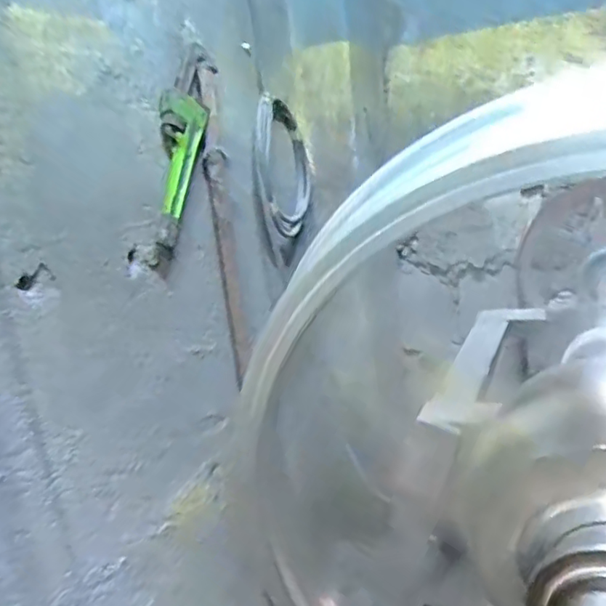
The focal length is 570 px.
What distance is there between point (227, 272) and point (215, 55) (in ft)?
0.979

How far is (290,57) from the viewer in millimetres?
978

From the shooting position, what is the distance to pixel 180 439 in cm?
79.0

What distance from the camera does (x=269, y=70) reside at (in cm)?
93.8

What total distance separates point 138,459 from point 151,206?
0.316 meters

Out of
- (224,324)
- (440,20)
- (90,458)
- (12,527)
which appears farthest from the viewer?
(440,20)

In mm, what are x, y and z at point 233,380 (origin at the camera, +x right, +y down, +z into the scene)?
(-106, 118, 875)

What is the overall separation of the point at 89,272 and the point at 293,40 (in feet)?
1.882

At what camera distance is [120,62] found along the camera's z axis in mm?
660

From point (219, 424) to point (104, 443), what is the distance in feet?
0.727

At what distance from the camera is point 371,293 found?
1.163 meters

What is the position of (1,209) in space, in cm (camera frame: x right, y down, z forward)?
(-26.5, -8.2, 50.4)

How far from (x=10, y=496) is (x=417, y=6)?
1.027 m

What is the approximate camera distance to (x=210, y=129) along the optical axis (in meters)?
0.779

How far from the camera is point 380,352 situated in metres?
1.188

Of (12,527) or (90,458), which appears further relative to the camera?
(90,458)

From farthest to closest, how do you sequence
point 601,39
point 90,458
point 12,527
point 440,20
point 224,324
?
point 440,20 → point 601,39 → point 224,324 → point 90,458 → point 12,527

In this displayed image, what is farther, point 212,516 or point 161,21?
point 212,516

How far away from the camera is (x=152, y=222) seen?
0.714m

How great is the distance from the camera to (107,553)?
667 mm

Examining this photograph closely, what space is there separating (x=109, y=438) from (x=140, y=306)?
16.1 cm

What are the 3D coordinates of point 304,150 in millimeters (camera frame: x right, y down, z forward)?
(2, -270, 1017)
